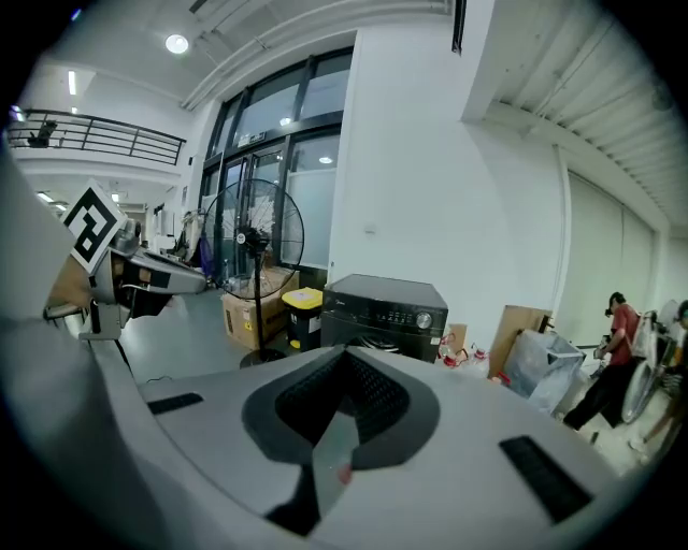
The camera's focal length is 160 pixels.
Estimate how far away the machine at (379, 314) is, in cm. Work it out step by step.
Actual size ≈ 58.4 cm
Endpoints: (322, 305), (446, 325)
Apparent size = √((446 - 322)² + (325 - 305)²) = 126 px
Depth = focal length · actual size / apparent size = 160 · 58.4 / 126 = 74.2 cm
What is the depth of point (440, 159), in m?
1.15
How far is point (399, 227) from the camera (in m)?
1.35
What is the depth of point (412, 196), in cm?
127.6
